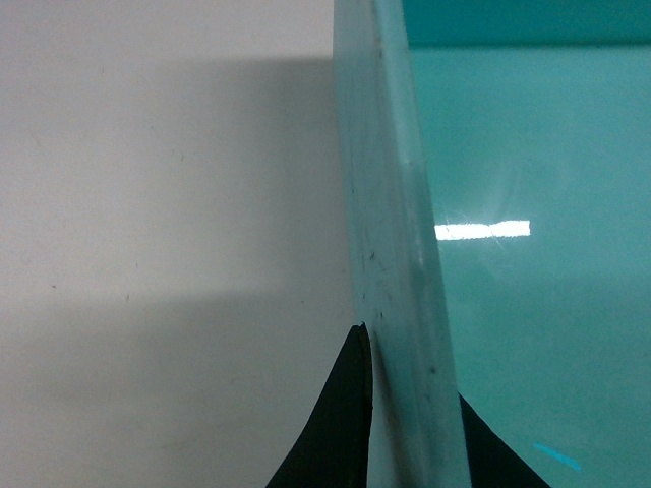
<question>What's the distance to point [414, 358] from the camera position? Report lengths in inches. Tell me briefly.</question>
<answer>The z-distance from the camera to point [414, 358] is 2.5 in.</answer>
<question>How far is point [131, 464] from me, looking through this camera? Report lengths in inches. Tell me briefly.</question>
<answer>Point [131, 464] lies at roughly 5.4 in from the camera.</answer>
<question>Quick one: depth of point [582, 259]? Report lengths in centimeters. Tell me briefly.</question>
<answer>Point [582, 259] lies at roughly 16.3 cm from the camera.</answer>
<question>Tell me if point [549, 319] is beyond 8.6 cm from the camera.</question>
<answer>yes</answer>
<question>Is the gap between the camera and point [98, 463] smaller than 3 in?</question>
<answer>no</answer>
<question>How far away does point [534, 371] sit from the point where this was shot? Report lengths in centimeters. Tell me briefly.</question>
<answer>From the lens, point [534, 371] is about 15.2 cm away.</answer>
